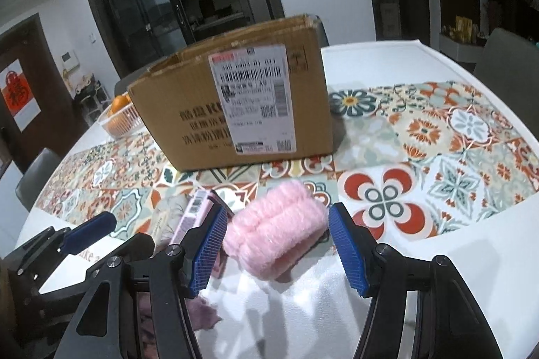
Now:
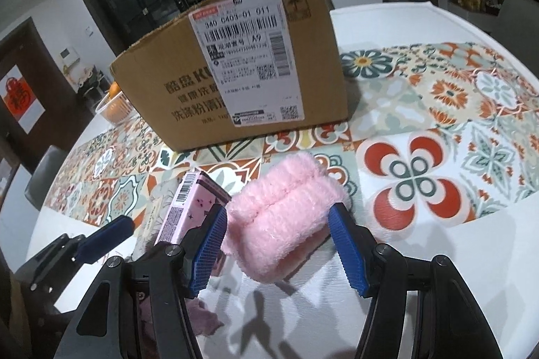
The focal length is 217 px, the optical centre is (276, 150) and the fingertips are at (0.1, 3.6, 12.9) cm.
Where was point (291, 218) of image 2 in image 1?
[285, 227]
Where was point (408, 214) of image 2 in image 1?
[378, 230]
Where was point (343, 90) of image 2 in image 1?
[330, 128]
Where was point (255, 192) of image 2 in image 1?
[258, 207]
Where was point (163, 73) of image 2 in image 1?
[180, 102]
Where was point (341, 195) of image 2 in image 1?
[324, 213]
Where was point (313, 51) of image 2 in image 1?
[308, 97]
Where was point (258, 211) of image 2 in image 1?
[259, 222]
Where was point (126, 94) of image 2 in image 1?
[140, 114]
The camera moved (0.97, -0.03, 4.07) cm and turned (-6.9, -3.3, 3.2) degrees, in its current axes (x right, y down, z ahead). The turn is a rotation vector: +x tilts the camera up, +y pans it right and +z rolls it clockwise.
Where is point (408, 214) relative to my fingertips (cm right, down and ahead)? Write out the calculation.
Match in image 1: (378, 230)
Lens distortion: too large to triangulate
Depth ≈ 13.2 cm
Right of the camera ≈ 9.6 cm
Down from the camera ≈ 4.7 cm
Offset = (right, down, depth) − fingertips = (9.6, 4.7, 13.2) − (0.1, 3.6, 12.9) = (9.5, 1.1, 0.3) cm
Is that point where the fingertips would close? no
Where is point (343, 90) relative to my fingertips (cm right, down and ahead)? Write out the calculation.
Match in image 1: (330, 128)
Lens distortion: small
With the camera's turn undone = (330, 128) rotated by (6.9, 3.3, -3.2) degrees = (343, 97)
Shift in y = 97 − 90 = 7 px, too small to triangulate
Depth ≈ 18.2 cm
Right of the camera ≈ 5.9 cm
Down from the camera ≈ -5.4 cm
Offset = (right, down, depth) − fingertips = (5.9, -5.4, 18.2) − (0.1, 3.6, 12.9) = (5.8, -9.0, 5.3) cm
Is that point where the fingertips would close? no
